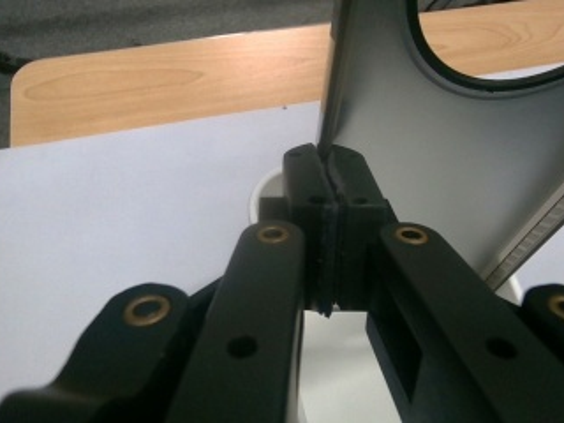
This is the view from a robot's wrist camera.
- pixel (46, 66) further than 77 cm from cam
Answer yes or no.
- no
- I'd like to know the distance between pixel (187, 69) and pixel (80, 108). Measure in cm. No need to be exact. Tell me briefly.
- Straight line: 9 cm.
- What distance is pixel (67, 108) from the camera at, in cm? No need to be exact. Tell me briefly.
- Estimated at 30 cm.
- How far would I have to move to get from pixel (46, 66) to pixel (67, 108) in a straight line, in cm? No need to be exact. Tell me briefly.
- Just about 5 cm.
